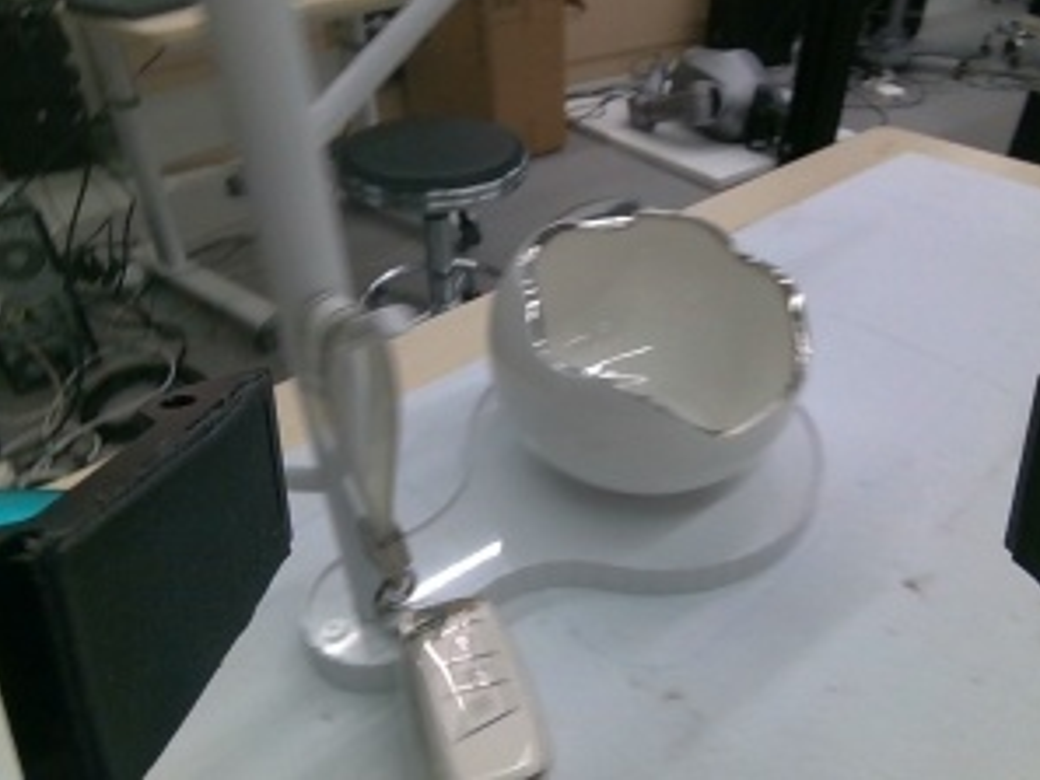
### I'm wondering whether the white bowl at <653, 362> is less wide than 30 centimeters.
yes

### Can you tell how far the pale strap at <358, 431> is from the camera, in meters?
0.226 meters

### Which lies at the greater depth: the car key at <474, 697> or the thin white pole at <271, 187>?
the car key

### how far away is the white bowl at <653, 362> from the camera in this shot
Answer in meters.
0.366 meters

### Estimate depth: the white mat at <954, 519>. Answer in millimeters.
342 millimeters

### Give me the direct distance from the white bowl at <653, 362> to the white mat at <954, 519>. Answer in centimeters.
15.4 centimeters

